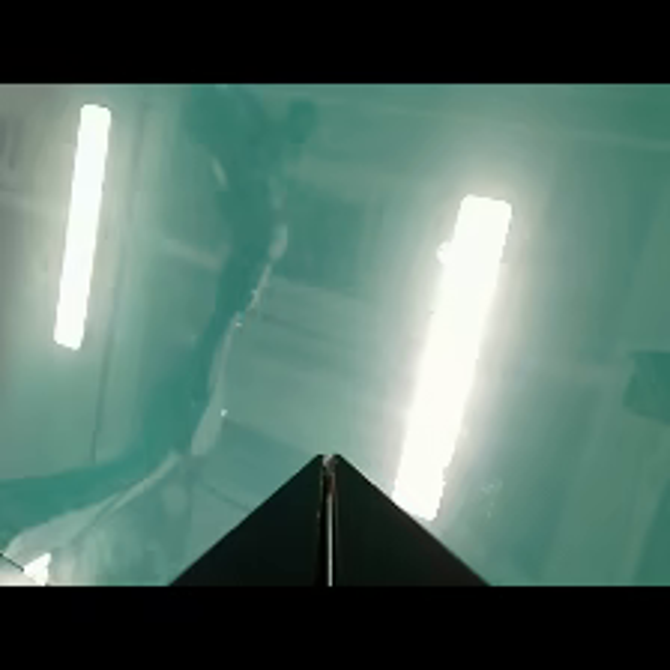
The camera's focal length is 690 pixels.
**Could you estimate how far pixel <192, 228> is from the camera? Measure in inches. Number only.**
18.4

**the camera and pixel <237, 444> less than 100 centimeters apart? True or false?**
True

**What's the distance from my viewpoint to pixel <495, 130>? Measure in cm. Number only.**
35.6

